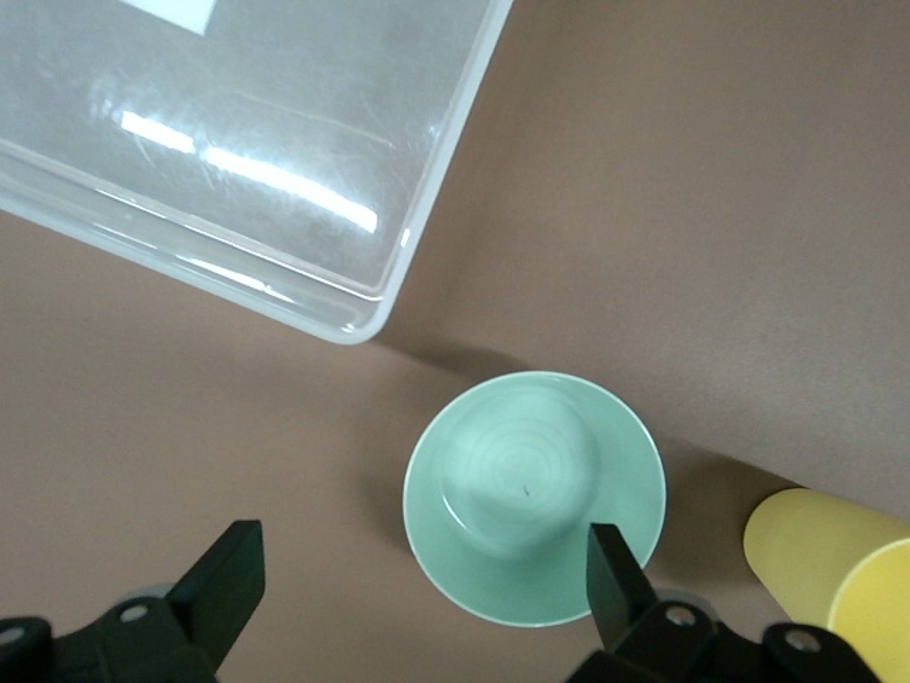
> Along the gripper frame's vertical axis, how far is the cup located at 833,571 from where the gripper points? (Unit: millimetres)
Shift 36mm down.
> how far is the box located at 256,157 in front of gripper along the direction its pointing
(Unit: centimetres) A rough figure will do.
Close to 12cm.
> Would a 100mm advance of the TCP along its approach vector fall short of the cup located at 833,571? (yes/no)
no
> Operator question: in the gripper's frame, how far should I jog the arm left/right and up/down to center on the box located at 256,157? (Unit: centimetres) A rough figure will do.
It's 9cm left and 15cm up.
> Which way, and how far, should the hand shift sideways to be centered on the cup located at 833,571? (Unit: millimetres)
Close to 166mm right.
